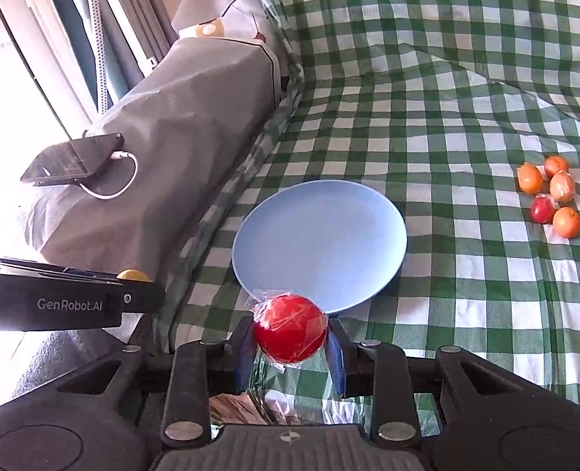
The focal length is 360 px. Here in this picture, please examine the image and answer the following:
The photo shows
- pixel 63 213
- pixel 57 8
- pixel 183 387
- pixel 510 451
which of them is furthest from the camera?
pixel 57 8

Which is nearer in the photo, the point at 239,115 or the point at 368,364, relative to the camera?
the point at 368,364

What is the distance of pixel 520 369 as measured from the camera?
26.4 centimetres

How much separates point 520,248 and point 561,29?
47.8cm

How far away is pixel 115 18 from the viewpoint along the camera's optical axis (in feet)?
2.34

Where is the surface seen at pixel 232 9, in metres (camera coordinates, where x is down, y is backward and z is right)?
(-0.494, -0.672, -0.126)

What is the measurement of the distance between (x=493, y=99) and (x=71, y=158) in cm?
64.9

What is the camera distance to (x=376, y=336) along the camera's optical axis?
333 millimetres

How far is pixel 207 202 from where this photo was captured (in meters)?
0.49

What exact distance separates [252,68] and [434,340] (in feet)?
1.61

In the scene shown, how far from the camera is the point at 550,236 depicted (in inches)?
13.70

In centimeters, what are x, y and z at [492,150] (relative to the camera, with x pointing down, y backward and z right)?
(-12.4, -45.6, 29.3)

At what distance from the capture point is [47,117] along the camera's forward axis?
0.94m

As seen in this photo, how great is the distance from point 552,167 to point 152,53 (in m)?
0.93

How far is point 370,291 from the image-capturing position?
0.35 meters

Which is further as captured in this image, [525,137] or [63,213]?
[525,137]

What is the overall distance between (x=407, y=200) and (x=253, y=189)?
0.719 ft

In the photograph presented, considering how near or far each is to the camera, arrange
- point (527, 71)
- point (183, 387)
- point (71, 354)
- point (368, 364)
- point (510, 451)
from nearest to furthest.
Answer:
point (510, 451) → point (183, 387) → point (368, 364) → point (71, 354) → point (527, 71)

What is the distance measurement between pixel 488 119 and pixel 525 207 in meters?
0.20

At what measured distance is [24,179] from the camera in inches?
14.91

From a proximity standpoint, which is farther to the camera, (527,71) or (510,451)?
(527,71)

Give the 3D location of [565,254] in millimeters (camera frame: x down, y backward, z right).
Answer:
(20, -326, 316)

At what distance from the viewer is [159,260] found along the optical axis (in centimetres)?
40.7
